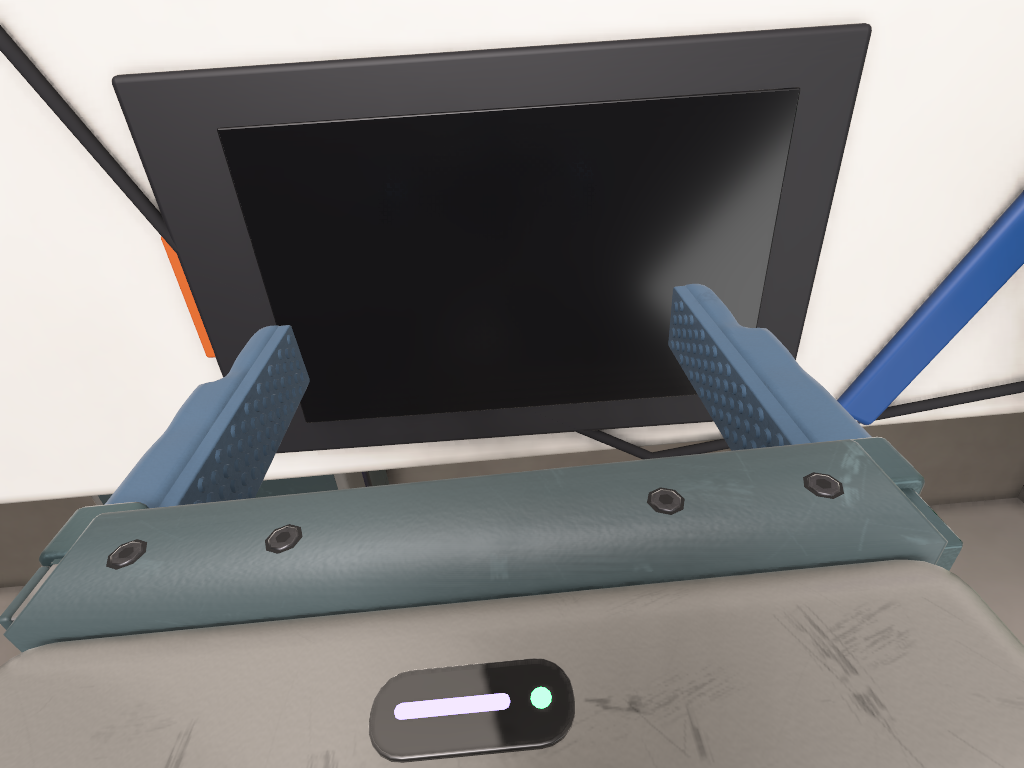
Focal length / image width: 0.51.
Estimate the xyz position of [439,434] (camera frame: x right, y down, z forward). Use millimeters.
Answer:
(-39, 27, 291)

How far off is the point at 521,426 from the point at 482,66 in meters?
0.17

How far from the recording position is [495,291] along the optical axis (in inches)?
9.86

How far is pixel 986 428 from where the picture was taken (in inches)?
49.83

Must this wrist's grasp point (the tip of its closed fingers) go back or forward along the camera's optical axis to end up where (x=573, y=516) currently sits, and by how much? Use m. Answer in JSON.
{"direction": "back", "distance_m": 0.093}

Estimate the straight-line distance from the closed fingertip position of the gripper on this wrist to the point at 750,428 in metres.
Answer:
0.08

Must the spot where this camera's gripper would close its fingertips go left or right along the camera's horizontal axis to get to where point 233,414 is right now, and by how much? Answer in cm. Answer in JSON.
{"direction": "left", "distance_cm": 5.4}

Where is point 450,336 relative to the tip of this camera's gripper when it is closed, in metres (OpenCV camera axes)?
(-0.022, -0.008, 0.098)

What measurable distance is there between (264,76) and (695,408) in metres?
0.25

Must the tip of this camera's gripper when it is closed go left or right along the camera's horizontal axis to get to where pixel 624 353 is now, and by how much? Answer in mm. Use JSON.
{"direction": "right", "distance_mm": 64}

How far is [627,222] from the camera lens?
0.24 meters

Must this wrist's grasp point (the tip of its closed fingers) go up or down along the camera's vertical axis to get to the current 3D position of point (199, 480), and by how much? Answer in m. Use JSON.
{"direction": "down", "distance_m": 0.033}

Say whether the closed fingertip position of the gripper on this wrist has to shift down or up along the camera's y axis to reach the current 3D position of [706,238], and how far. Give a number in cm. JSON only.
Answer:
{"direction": "up", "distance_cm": 5.0}

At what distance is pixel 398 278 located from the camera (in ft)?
0.81

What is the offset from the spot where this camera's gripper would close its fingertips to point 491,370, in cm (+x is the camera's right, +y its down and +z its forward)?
(-0.2, 0.8, 10.8)

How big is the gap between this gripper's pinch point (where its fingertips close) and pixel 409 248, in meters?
0.10

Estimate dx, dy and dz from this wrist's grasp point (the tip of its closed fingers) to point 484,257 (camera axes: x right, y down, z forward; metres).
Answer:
(-0.004, -0.042, 0.079)

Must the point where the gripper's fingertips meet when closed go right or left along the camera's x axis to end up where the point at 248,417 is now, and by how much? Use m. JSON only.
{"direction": "left", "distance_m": 0.054}

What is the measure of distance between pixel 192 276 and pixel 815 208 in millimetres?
277

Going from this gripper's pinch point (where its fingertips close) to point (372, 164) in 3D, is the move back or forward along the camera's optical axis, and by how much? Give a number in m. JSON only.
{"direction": "forward", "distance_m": 0.058}
